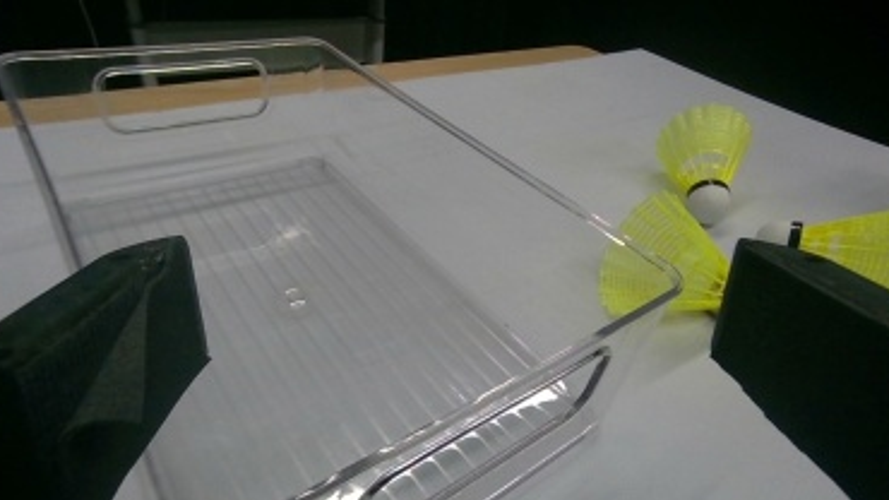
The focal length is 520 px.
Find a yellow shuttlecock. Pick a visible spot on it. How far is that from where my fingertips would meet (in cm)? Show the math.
Where the fingertips would meet: at (458, 266), depth ≈ 10.8 cm
Yellow shuttlecock: at (705, 135), depth ≈ 36.0 cm
Forward = object depth − fingertip depth = 36.0 − 10.8 = 25.2 cm
Right of the fingertips ≈ 18.2 cm
Down from the fingertips ≈ -10.2 cm
Total distance = √(forward² + right² + down²) = √(25.2² + 18.2² + (-10.2)²) = 32.7 cm
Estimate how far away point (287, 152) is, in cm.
34.2
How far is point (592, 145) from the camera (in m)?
0.436
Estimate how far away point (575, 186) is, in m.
0.375
